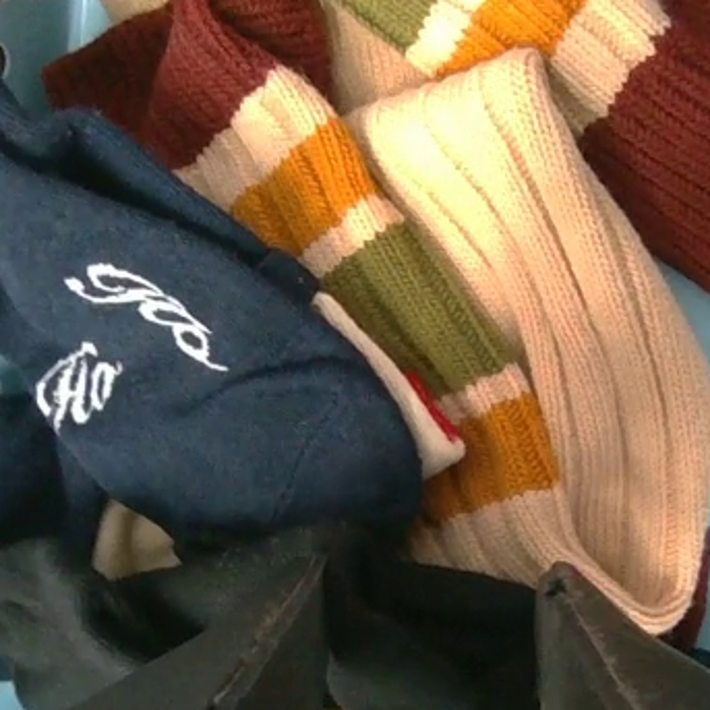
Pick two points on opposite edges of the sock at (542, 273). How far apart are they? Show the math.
Real size ≈ 9.7 cm
Edges: (459, 75), (685, 612)
Size in the image = √((685 − 459)² + (612 − 75)²) = 583 px
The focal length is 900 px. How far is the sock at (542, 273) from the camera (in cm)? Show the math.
Depth = focal length × real size ÷ size in the image = 900 × 9.7 ÷ 583 = 15.0 cm
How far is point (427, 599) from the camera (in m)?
0.147
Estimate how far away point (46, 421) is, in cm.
21.1
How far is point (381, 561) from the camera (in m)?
0.148
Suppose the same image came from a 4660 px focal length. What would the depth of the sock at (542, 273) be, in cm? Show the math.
Depth = focal length × real size ÷ size in the image = 4660 × 9.7 ÷ 583 = 77.5 cm
